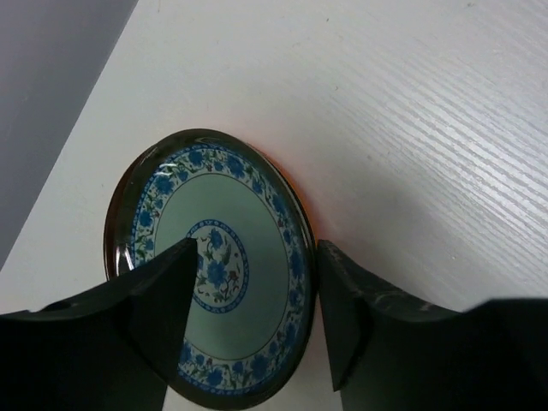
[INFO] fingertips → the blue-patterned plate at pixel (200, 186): 0.062 m.
